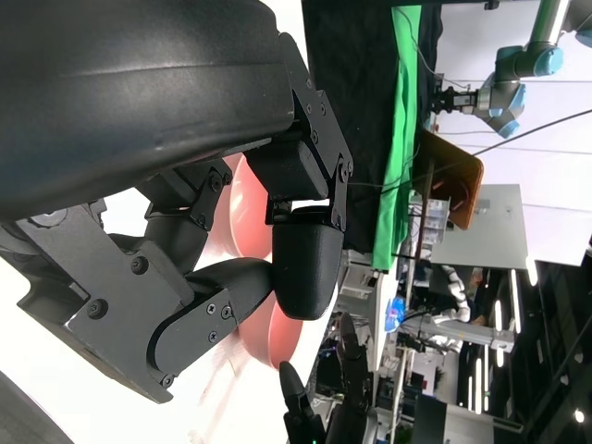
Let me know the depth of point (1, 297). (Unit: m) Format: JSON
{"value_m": 0.19}
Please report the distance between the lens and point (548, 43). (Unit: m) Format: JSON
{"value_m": 1.22}
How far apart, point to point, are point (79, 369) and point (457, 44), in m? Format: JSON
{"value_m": 1.69}
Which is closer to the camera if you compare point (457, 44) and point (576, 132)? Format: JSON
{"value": "point (457, 44)"}
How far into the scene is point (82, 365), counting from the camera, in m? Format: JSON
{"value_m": 0.25}
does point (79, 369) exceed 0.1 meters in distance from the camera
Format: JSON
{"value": true}
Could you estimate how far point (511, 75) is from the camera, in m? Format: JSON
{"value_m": 1.38}
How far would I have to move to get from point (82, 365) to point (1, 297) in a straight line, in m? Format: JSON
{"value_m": 0.08}
